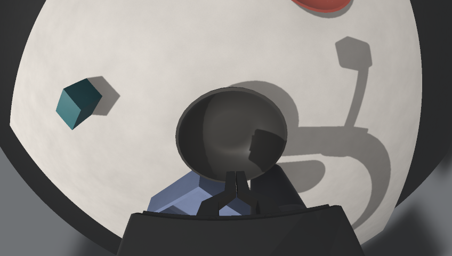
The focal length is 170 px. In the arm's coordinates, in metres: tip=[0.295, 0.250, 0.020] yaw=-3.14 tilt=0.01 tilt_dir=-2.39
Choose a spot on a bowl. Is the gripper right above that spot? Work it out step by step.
Bowl: at (231, 134)
Where the gripper would land: (231, 134)
Error right in the picture ~ 0.000 m
Error up in the picture ~ 0.000 m
Picture right, in the arm's axes = (cos(yaw), sin(yaw)) = (cos(-3.14), sin(-3.14)) = (-1.000, -0.002)
Picture up, in the arm's axes = (-sin(yaw), cos(yaw)) = (0.002, -1.000)
Move = error right * picture right + error up * picture up = 0.000 * (-1.000, -0.002) + 0.000 * (0.002, -1.000) = (0.000, 0.000) m
Goal = tip + move = (0.295, 0.250) + (0.000, 0.000) = (0.295, 0.250) m
Length of the move = sqrt(0.000**2 + 0.000**2) = 0.000 m
Lined up (within 0.02 m)? 0.000 < 0.02, so yes
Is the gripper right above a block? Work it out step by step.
Block: at (78, 102)
Where the gripper would land: (231, 134)
Error right in the picture ~ -0.173 m
Error up in the picture ~ 0.063 m
Picture right, in the arm's axes = (cos(yaw), sin(yaw)) = (cos(-3.14), sin(-3.14)) = (-1.000, -0.002)
Picture up, in the arm's axes = (-sin(yaw), cos(yaw)) = (0.002, -1.000)
Move = error right * picture right + error up * picture up = -0.173 * (-1.000, -0.002) + 0.063 * (0.002, -1.000) = (0.173, -0.063) m
Goal = tip + move = (0.295, 0.250) + (0.173, -0.063) = (0.468, 0.187) m
Length of the move = sqrt(0.173**2 + (-0.063)**2) = 0.184 m
Lined up (within 0.02 m)? 0.184 >= 0.02, so no
